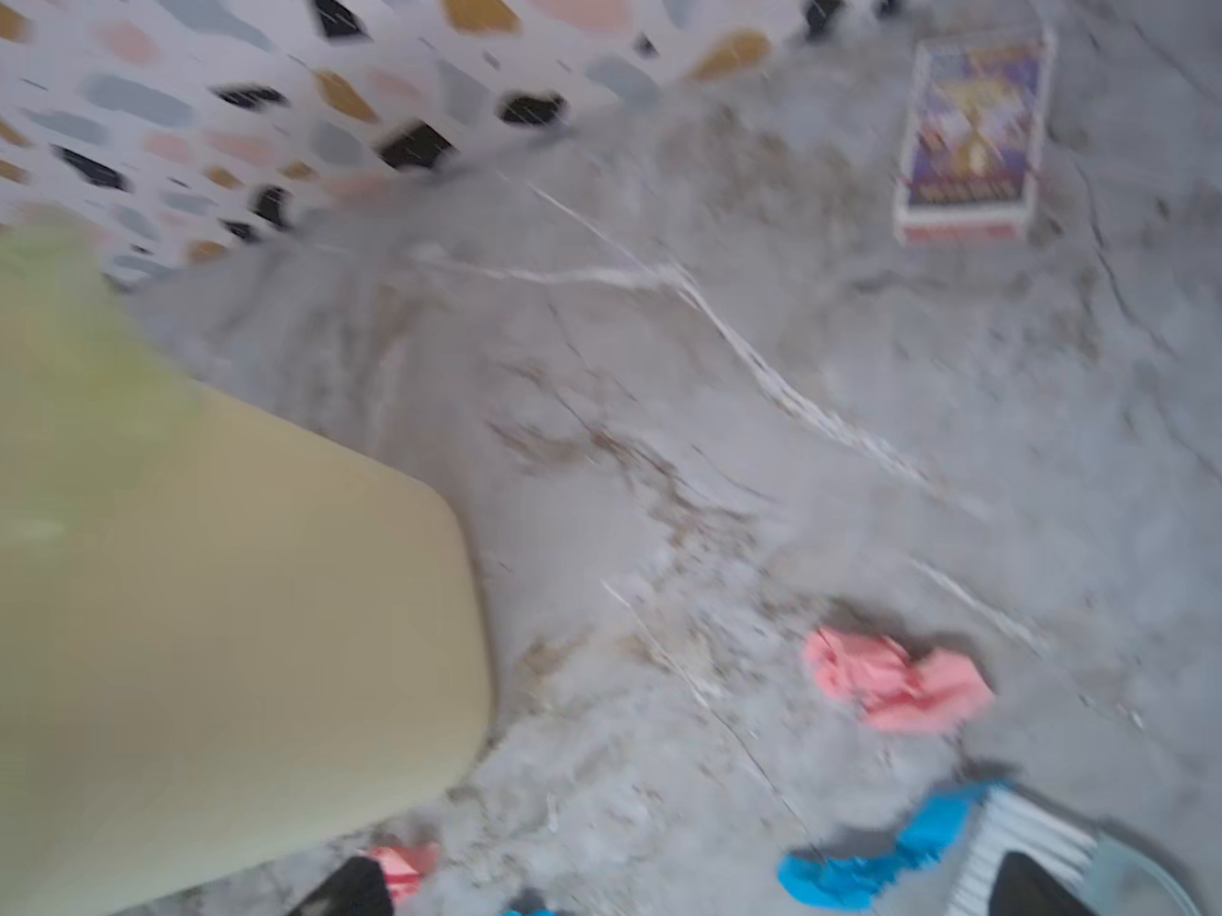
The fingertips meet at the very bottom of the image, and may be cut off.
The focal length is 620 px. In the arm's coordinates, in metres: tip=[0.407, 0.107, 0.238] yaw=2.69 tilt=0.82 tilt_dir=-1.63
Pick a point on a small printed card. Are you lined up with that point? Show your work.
Small printed card: pixel (975, 133)
Where the gripper would land if lowered straight down: (856, 778)
Offset right in the image ≈ 0.080 m
Offset up in the image ≈ 0.273 m
Image right, in the arm's axes = (cos(yaw), sin(yaw)) = (cos(2.69), sin(2.69)) = (-0.900, 0.436)
Image up, in the arm's axes = (-sin(yaw), cos(yaw)) = (-0.436, -0.900)
Move = offset right × image right + offset up × image up = 0.080 × (-0.900, 0.436) + 0.273 × (-0.436, -0.900) = (-0.191, -0.211) m
New position = tip + move = (0.407, 0.107) + (-0.191, -0.211) = (0.216, -0.104) m
Distance to move = √((-0.191)² + (-0.211)²) = 0.285 m
Lined up (within 0.02 m)? 0.285 ≥ 0.02, so no
